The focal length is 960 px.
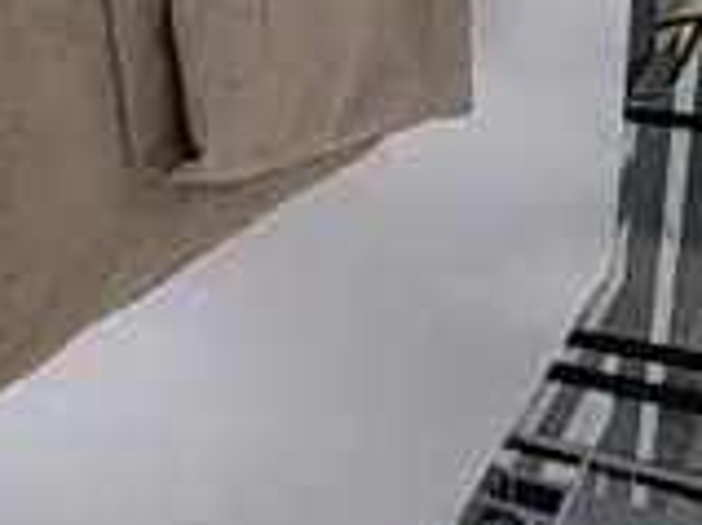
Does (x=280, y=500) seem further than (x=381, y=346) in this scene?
No

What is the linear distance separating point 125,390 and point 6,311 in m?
0.10

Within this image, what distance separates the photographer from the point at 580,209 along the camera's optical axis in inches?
38.09

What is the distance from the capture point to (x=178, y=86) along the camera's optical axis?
374 millimetres

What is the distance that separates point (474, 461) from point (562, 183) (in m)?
0.27

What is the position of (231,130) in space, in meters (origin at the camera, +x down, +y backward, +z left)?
(-0.053, -0.397, 0.049)

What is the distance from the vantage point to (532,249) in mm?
857

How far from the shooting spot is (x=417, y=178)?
62.2 cm

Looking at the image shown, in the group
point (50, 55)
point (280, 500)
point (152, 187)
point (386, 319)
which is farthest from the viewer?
point (386, 319)

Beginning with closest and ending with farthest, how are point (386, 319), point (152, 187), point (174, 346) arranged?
point (152, 187) < point (174, 346) < point (386, 319)

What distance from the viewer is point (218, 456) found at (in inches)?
18.66

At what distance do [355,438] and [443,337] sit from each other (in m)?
0.14

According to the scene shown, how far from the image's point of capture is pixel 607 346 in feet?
7.78

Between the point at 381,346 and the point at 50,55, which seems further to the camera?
the point at 381,346

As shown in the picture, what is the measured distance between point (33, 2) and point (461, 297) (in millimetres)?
466

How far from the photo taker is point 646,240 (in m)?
5.22

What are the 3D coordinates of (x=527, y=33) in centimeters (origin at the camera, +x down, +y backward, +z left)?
(-17.6, -75.6, -13.6)

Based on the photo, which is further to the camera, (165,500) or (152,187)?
(165,500)

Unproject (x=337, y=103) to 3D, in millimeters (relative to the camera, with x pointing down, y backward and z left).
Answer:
(-78, -482, 7)

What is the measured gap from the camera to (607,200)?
3.467 feet

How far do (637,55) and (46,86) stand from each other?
2.51 meters

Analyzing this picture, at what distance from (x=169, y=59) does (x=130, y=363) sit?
0.13 metres

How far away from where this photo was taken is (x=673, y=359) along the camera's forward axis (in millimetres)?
2304
